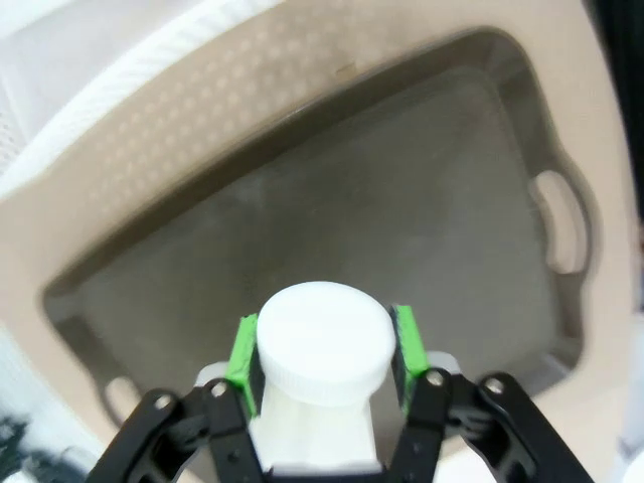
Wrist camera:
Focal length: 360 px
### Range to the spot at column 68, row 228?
9.2in.

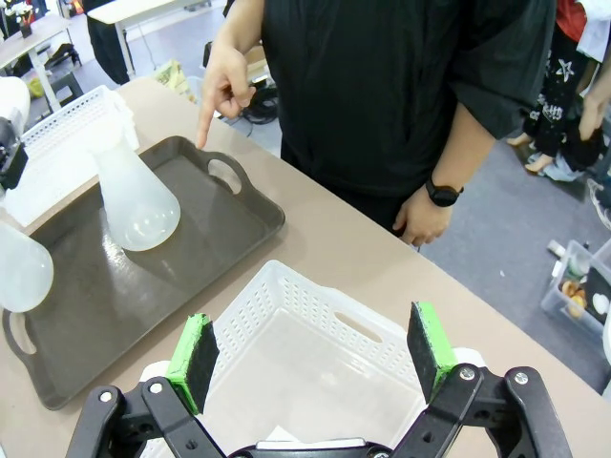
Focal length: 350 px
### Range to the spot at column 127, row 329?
14.6in.

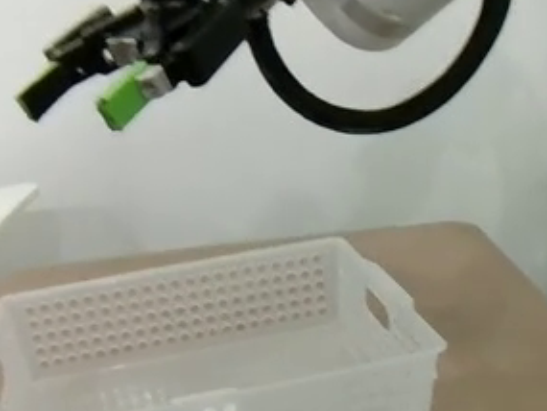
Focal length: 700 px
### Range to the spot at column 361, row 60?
50.3in.

